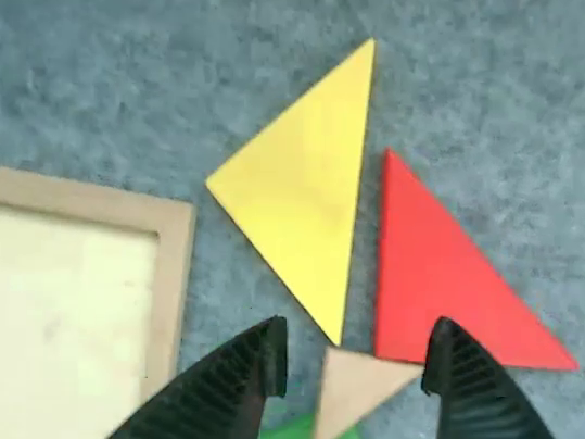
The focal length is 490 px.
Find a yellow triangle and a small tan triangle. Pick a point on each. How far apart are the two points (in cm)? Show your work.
Yellow triangle: pixel (305, 197), depth ~ 15.8 cm
Small tan triangle: pixel (353, 391), depth ~ 16.5 cm
Offset across the image ~ 6.7 cm
Depth offset = 16.5 - 15.8 = 0.7 cm
Straight-line distance = sqrt(offset across the image**2 + depth offset**2) = sqrt(6.7**2 + 0.7**2) = 6.7 cm
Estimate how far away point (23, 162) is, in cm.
16.5
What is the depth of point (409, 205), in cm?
15.8
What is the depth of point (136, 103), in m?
0.16
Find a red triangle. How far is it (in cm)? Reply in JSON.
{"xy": [440, 284], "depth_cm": 16.2}
